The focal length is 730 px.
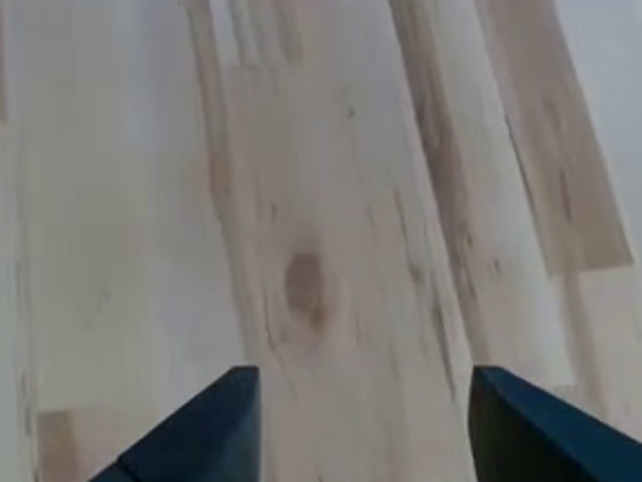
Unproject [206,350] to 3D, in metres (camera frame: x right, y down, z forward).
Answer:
(-0.046, 0.044, 0.295)

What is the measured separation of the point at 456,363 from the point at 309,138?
4.67 inches

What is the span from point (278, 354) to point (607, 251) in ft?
0.524

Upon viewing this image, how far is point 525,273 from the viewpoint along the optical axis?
32.8 cm

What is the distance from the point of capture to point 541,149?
1.151ft

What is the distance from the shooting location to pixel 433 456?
0.967 ft

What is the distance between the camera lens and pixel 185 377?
290 millimetres

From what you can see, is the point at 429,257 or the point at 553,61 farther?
the point at 553,61

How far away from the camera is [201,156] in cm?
32.3

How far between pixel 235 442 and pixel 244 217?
0.238 metres

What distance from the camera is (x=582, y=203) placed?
34.4cm

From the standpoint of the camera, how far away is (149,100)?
1.076 feet

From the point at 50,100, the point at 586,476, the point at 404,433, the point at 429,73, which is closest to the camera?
the point at 586,476

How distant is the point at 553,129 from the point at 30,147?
9.45 inches

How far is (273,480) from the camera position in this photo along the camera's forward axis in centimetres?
28.2

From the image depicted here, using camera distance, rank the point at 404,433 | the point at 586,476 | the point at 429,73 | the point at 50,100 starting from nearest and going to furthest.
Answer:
the point at 586,476
the point at 404,433
the point at 50,100
the point at 429,73

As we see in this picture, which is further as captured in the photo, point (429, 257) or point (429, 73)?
point (429, 73)

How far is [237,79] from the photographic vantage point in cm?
33.8

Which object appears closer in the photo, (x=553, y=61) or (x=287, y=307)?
(x=287, y=307)

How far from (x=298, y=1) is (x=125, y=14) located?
82mm

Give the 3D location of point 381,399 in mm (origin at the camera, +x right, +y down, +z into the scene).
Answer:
(25, 65, 299)

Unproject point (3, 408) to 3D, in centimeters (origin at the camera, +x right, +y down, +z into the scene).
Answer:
(-12.1, 6.4, 27.5)

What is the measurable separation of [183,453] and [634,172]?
0.329 meters
